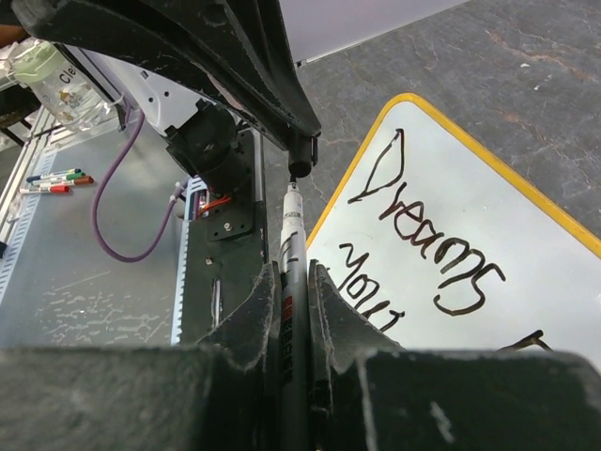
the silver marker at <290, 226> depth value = 16.2 cm.
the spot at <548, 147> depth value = 45.8 cm.
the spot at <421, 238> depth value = 27.8 cm.
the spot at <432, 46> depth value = 61.9 cm.
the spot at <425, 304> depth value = 27.1 cm.
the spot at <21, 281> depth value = 66.7 cm.
